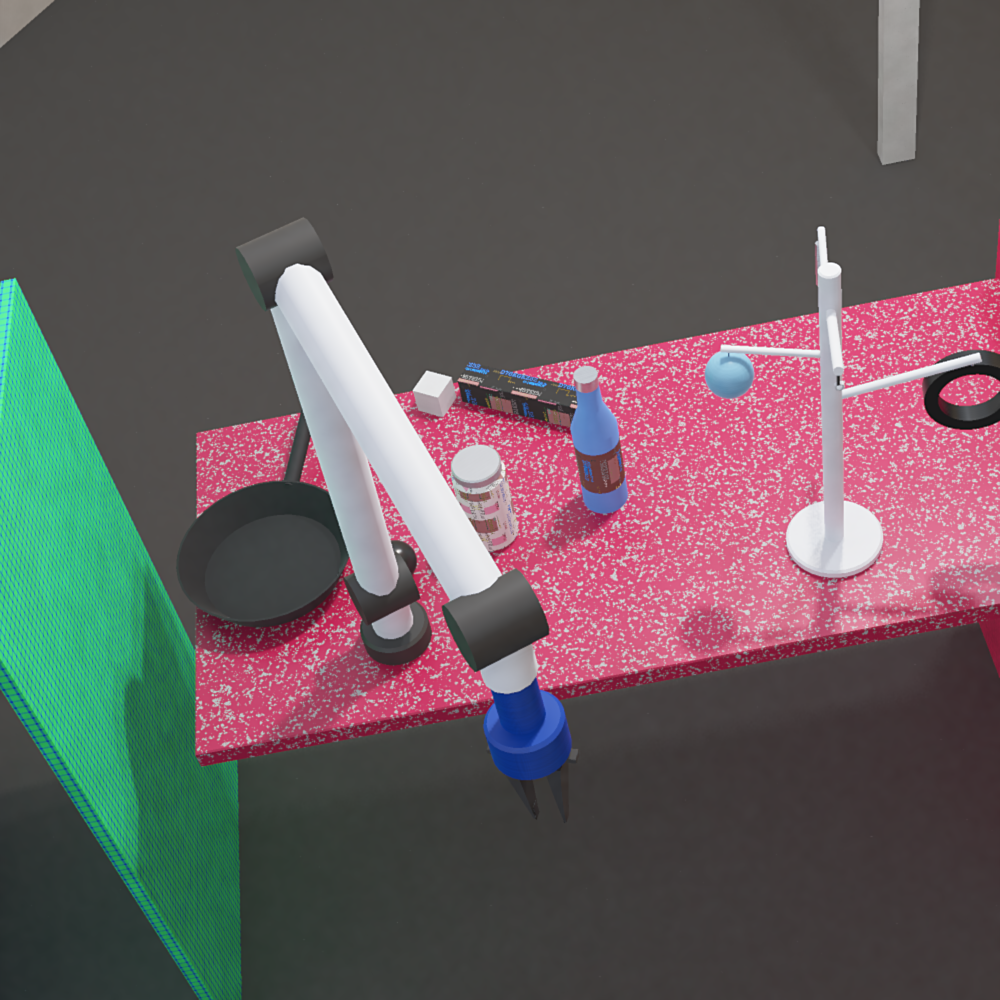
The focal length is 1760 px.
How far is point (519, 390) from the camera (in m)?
2.440
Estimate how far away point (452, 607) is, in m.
1.526
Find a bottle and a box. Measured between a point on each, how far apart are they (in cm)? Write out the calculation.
Bottle: at (597, 446), depth ≈ 223.0 cm
Box: at (518, 394), depth ≈ 243.6 cm
Offset in the image plane ≈ 12.5 cm
Depth offset = 243.6 - 223.0 = 20.6 cm
Straight-line distance = √(offset in the image plane² + depth offset²) = √(12.5² + 20.6²) = 24.1 cm
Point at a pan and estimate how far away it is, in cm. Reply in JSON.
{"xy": [265, 549], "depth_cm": 237.4}
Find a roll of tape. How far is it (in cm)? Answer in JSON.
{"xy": [960, 413], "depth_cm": 206.3}
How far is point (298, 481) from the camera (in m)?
2.390
